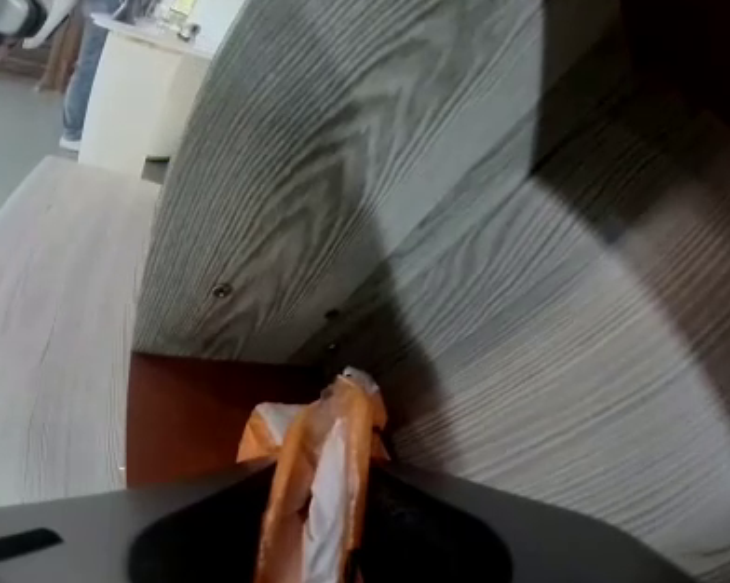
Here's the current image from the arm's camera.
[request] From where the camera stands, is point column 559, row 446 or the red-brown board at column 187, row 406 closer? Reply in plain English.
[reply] I'd say point column 559, row 446.
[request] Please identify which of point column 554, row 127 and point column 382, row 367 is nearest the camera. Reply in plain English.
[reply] Point column 554, row 127 is nearer.
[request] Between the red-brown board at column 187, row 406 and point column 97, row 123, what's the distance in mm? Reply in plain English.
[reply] It's about 1332 mm.
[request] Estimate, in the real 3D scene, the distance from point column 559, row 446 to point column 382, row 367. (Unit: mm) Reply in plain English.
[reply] Around 104 mm, point to point.
